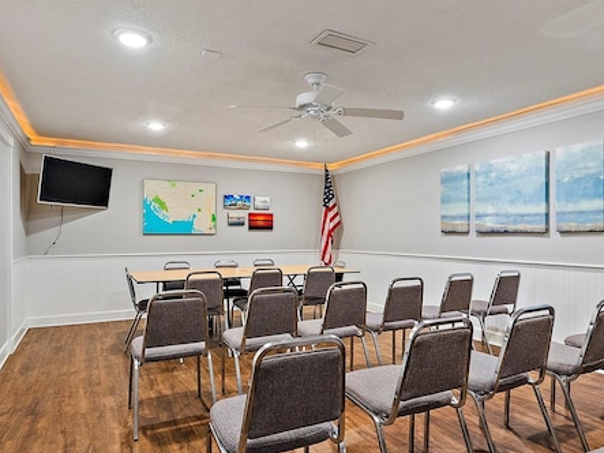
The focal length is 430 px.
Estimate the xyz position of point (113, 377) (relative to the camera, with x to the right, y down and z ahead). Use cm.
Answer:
(-165, 133, 369)

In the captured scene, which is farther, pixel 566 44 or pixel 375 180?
pixel 375 180

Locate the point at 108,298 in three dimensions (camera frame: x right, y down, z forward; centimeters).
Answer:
(-277, 103, 606)

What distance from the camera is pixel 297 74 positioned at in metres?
3.43

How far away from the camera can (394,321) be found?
139 inches

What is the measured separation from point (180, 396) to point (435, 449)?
75.2 inches

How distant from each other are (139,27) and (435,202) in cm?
420

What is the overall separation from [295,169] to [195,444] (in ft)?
18.5

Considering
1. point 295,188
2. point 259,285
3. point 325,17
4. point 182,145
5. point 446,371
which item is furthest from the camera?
point 295,188

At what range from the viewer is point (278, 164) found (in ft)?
24.4

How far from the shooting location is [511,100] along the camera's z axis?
414 centimetres

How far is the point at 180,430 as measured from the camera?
268cm

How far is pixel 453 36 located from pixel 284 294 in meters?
2.02

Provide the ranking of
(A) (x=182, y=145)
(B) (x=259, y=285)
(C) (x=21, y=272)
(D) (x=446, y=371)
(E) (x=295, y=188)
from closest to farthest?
(D) (x=446, y=371) → (B) (x=259, y=285) → (C) (x=21, y=272) → (A) (x=182, y=145) → (E) (x=295, y=188)

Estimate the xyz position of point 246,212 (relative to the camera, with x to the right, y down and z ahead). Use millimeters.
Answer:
(-937, -229, 7200)

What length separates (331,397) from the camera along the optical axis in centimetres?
163

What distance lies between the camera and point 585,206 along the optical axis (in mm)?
4019

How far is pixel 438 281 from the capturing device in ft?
18.4

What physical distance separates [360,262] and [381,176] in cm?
148

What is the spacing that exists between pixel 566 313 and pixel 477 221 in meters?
1.38

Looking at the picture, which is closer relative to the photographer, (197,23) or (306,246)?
(197,23)

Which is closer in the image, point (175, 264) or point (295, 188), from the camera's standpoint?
point (175, 264)

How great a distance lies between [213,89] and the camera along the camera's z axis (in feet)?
12.5
